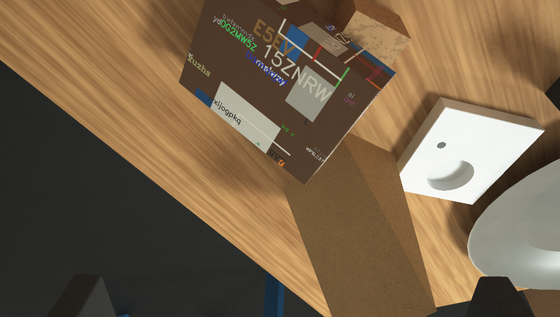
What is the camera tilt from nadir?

About 44°.

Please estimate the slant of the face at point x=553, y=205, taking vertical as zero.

About 90°.

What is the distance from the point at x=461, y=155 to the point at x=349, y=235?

About 11.9 centimeters.

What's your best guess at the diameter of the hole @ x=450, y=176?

About 4.0 centimeters.

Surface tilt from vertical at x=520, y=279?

About 68°.

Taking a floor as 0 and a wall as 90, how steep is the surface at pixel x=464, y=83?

About 0°.

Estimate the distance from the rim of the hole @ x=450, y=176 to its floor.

About 1.1 centimeters.

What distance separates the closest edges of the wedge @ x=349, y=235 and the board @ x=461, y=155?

About 0.7 centimeters.

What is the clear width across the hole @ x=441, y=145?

About 0.7 centimeters.

